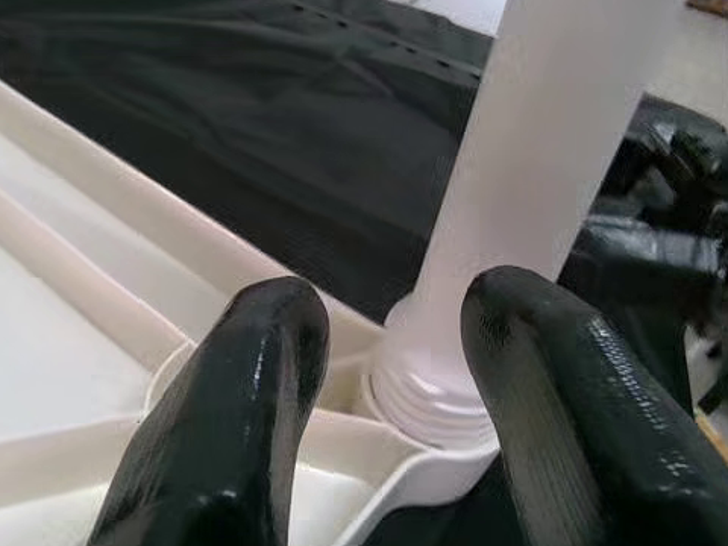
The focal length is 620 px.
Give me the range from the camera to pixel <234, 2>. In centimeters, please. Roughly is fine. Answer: 56
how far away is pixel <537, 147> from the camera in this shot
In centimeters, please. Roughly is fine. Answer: 17
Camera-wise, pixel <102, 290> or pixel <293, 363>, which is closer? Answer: pixel <293, 363>
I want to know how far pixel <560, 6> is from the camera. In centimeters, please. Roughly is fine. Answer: 15
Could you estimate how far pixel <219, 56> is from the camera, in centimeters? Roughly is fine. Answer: 48
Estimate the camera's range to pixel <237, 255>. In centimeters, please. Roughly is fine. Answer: 26
